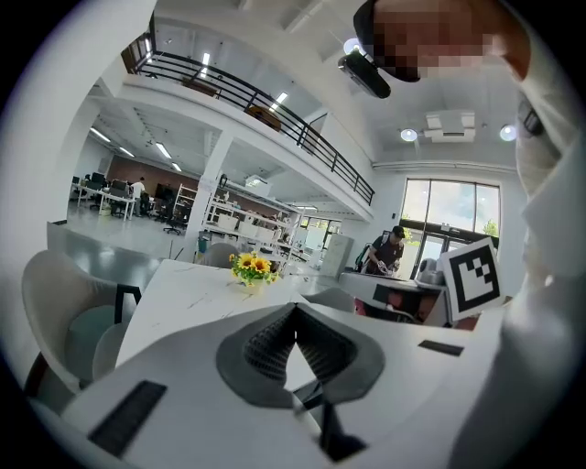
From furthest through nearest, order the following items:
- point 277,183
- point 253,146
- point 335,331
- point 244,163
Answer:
point 277,183, point 244,163, point 253,146, point 335,331

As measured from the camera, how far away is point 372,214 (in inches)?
181.54

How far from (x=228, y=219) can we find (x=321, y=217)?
448.7 centimetres

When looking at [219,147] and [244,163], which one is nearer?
[219,147]

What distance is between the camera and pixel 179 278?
0.466m

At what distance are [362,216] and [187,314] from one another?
496.0 centimetres

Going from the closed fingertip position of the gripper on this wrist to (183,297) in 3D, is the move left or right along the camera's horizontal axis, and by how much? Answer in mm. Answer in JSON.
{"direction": "left", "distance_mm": 383}

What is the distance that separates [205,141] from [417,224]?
6.375 m

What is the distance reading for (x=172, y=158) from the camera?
11.887 ft

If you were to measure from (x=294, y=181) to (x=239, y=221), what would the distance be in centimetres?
189.6

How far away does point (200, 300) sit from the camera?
404 mm

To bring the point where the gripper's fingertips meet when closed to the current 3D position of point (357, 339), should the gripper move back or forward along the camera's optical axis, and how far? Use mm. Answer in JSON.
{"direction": "back", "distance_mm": 53}

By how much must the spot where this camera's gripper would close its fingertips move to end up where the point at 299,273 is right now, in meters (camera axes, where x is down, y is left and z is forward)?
(1.085, -0.187, 3.923)

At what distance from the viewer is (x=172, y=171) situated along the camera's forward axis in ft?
14.364

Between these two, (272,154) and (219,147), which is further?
(272,154)

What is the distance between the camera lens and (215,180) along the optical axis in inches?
79.22

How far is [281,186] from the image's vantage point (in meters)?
4.314

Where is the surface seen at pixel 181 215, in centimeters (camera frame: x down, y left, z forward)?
(-81.4, 463.6, 483.3)

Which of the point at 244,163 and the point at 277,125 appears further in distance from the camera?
the point at 244,163

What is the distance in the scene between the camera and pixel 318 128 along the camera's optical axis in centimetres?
336.8

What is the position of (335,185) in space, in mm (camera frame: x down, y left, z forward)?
(-1310, -1110, 3442)

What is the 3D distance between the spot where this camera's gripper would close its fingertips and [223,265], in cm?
110.4

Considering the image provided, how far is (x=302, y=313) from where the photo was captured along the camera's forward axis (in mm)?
92

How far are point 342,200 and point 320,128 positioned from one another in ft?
6.920

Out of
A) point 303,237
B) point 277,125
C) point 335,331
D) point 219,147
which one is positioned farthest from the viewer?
point 303,237

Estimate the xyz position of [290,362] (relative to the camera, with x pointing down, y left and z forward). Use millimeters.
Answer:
(335, 7, 289)

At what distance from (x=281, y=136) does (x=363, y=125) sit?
334.9 cm
